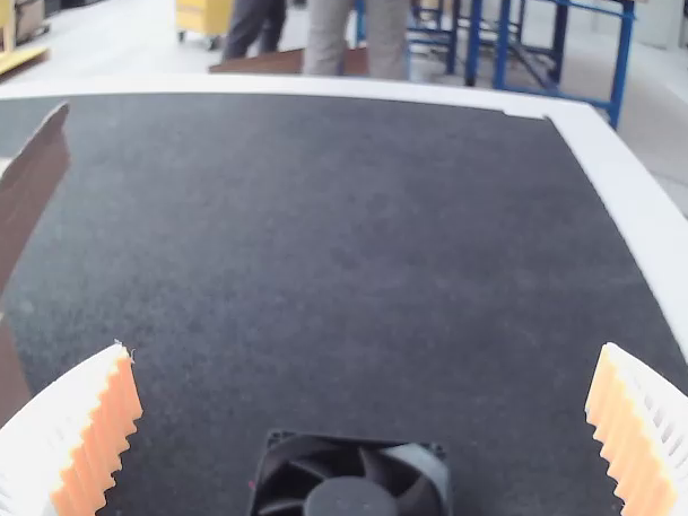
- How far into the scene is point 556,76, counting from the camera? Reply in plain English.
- Depth: 433.2 cm.
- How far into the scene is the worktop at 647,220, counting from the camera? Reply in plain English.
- Depth: 64.5 cm.
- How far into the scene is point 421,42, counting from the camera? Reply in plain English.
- Depth: 468.2 cm.
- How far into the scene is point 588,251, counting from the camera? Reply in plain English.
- Depth: 56.2 cm.
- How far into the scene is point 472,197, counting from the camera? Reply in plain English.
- Depth: 65.5 cm.
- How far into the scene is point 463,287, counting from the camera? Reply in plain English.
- Depth: 49.8 cm.
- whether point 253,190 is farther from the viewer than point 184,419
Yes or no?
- Yes.
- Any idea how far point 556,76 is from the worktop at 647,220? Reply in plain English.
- I get 412.6 cm.
